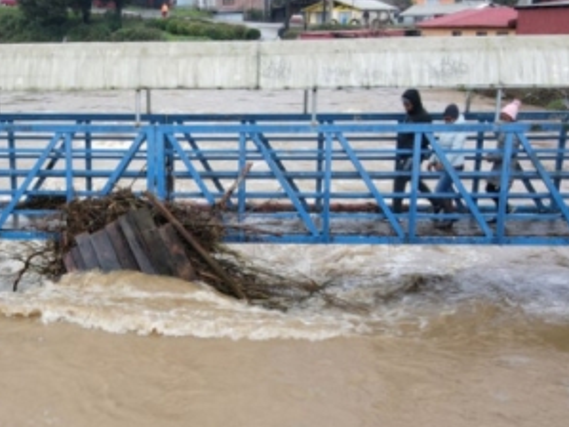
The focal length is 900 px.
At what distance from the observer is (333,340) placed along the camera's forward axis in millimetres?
8476

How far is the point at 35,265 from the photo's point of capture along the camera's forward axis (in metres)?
9.42

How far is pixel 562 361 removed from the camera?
27.7 ft

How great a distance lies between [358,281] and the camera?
34.9 ft

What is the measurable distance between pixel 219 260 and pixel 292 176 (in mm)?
1112

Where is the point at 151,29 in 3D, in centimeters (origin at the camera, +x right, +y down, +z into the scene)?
(-765, -1056, 5107)

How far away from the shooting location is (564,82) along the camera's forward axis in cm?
854

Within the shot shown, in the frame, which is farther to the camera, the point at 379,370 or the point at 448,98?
the point at 448,98

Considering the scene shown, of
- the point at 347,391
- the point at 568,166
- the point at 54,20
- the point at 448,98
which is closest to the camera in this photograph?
the point at 347,391

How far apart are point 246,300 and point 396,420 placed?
2403 millimetres

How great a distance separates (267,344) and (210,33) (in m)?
44.1

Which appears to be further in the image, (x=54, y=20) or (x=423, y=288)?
(x=54, y=20)

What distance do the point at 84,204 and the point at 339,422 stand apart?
10.8 feet

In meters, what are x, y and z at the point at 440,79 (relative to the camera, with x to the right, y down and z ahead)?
(1.38, -1.21, 8.46)

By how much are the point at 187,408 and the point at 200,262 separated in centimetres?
211

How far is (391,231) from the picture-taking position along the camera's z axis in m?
8.90

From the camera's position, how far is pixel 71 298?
855 centimetres

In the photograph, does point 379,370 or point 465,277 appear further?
point 465,277

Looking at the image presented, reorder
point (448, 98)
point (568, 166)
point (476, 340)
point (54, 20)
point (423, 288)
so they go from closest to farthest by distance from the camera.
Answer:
point (476, 340), point (423, 288), point (568, 166), point (448, 98), point (54, 20)

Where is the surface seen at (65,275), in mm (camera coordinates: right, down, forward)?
(-2180, 619, 8739)

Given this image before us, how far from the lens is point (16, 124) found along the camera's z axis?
9.72 m

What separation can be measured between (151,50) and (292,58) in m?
1.33

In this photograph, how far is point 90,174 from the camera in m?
8.99
